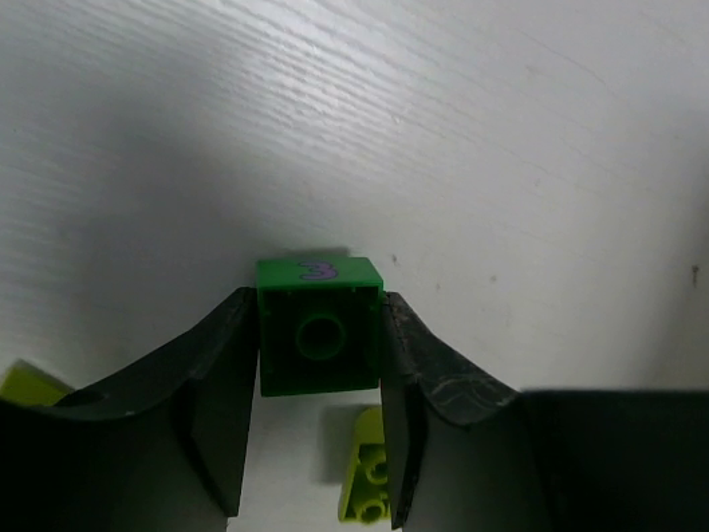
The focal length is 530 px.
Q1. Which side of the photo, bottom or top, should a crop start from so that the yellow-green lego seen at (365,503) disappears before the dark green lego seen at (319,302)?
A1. Bottom

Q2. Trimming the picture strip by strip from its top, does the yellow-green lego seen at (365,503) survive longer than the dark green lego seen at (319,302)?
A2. Yes

